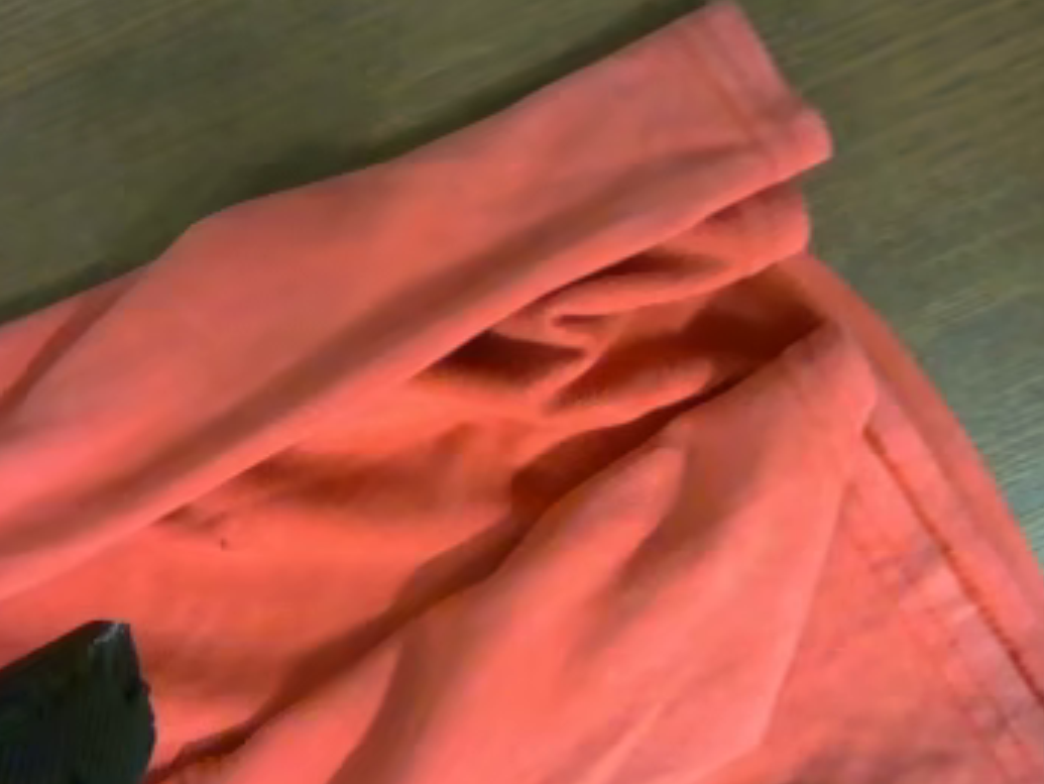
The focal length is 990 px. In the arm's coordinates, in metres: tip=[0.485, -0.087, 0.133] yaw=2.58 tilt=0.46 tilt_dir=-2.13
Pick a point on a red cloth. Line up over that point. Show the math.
Red cloth: pixel (497, 470)
Spot straight below the gripper: (600, 493)
Gap right in the image ≈ -0.024 m
Gap up in the image ≈ 0.004 m
Image right, in the arm's axes = (cos(yaw), sin(yaw)) = (cos(2.58), sin(2.58)) = (-0.846, 0.533)
Image up, in the arm's axes = (-sin(yaw), cos(yaw)) = (-0.533, -0.846)
Move = gap right × image right + gap up × image up = -0.024 × (-0.846, 0.533) + 0.004 × (-0.533, -0.846) = (0.018, -0.016) m
New position = tip + move = (0.485, -0.087) + (0.018, -0.016) = (0.503, -0.103) m
Length of the move = √(0.018² + (-0.016)²) = 0.024 m
Lined up before the move (within 0.02 m)? 0.024 ≥ 0.02, so no
